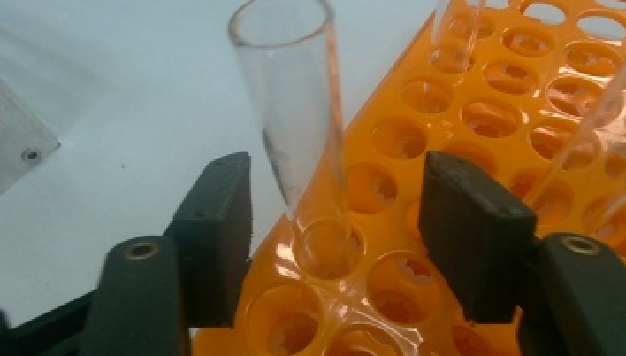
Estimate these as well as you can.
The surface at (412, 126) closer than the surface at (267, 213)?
Yep.
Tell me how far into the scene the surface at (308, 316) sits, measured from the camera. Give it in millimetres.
~98 millimeters.
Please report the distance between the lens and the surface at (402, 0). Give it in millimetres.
~256 millimeters.
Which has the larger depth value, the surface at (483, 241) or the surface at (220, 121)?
The surface at (220, 121).
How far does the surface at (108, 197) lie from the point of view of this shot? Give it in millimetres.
~182 millimeters.
